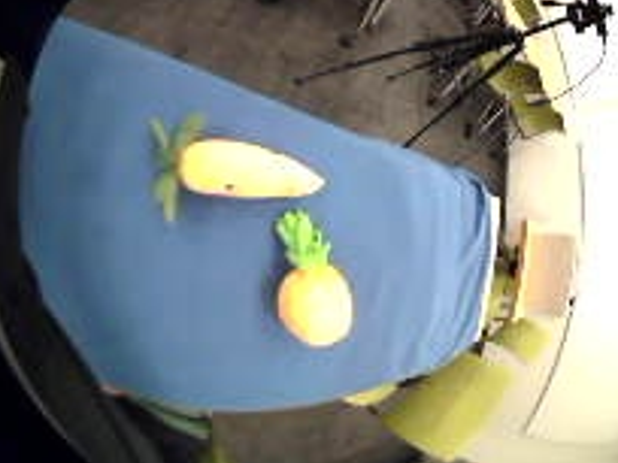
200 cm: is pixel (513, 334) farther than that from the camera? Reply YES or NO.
NO
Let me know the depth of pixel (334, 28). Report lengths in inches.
37.0 in
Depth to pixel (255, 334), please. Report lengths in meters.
0.304 m
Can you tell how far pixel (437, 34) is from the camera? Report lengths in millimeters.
1233 mm
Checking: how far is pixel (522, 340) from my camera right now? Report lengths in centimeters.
92.9 cm
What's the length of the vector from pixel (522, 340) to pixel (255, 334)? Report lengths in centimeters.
152.4 cm
